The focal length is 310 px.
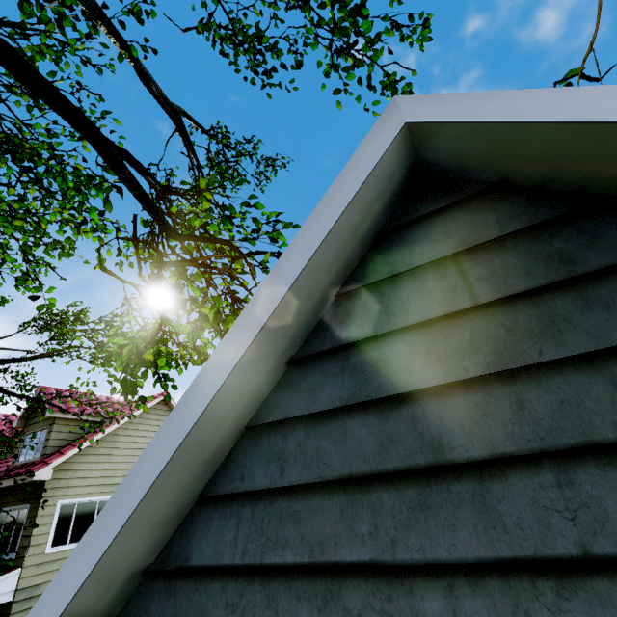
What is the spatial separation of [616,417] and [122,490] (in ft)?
5.47

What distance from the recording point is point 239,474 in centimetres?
132

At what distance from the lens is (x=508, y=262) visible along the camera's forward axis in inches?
45.7

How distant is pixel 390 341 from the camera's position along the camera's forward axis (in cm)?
126

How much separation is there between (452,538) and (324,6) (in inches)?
269

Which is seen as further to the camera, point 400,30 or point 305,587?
point 400,30

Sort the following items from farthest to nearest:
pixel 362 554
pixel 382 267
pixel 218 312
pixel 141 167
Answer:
1. pixel 218 312
2. pixel 141 167
3. pixel 382 267
4. pixel 362 554

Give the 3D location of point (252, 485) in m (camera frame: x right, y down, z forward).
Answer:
(-0.23, 0.73, 1.28)

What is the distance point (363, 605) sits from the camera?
96cm

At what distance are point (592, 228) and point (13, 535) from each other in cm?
1538

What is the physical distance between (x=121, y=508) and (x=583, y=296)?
1.80 meters

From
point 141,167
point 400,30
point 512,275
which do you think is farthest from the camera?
point 400,30

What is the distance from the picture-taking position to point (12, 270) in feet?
35.8

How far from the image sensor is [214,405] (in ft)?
3.95

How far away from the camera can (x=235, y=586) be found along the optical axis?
1159 millimetres

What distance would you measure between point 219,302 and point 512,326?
3748 millimetres

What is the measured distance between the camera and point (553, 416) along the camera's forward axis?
0.92 metres

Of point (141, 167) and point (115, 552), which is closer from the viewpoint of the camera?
point (115, 552)

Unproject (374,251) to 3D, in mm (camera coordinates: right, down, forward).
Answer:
(314, -273, 1467)

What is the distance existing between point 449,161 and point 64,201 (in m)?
7.21

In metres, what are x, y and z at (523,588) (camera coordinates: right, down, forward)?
(0.57, 0.74, 0.82)

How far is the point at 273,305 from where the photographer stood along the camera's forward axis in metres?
1.22

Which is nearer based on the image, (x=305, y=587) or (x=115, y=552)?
(x=305, y=587)
